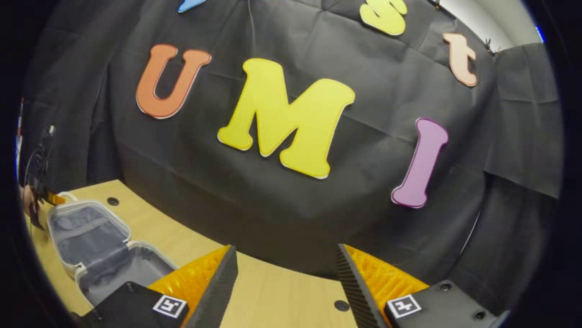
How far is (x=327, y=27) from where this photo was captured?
66.4cm

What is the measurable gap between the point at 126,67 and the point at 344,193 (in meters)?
0.91

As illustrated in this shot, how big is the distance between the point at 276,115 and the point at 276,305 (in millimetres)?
631

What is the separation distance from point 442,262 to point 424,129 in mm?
597

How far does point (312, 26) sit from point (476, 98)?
659mm

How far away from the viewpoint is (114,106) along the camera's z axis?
0.64m

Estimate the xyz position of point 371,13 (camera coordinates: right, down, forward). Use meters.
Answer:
(0.289, -0.606, 0.642)

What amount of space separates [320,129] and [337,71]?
218mm

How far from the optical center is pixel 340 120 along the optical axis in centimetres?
69.9

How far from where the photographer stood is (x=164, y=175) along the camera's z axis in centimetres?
74.7

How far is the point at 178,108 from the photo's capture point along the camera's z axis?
2.331ft

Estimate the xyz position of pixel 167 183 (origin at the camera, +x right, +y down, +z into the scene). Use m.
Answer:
(-0.435, 0.073, 0.754)

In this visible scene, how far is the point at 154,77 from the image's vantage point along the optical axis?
0.66 m

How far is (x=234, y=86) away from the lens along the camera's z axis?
71.3 centimetres

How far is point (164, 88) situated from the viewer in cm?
68.0

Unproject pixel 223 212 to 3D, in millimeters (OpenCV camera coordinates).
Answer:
(-229, 187, 771)

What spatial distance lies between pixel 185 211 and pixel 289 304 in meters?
0.51

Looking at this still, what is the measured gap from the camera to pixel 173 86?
68.9 cm
